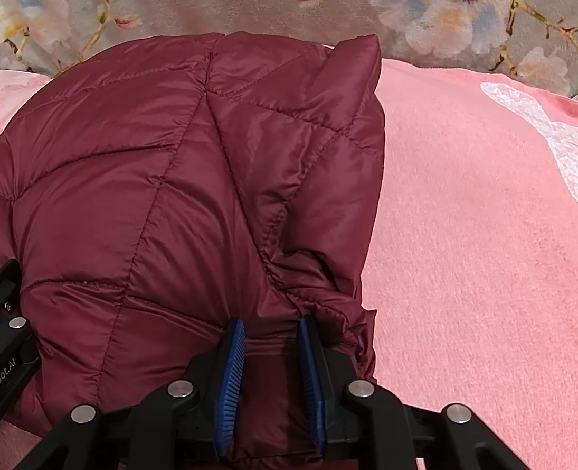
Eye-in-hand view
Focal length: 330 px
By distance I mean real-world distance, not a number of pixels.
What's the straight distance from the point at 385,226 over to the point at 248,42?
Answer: 13.5 centimetres
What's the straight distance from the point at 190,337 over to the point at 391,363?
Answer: 8.2 centimetres
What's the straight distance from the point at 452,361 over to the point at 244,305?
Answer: 9.4 centimetres
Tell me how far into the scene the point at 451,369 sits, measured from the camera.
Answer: 12.0 centimetres
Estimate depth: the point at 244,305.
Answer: 12.0 centimetres
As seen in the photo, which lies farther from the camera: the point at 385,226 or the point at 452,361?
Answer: the point at 385,226
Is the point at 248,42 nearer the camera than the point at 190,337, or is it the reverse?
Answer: the point at 190,337
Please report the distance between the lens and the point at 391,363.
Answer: 12.4 centimetres
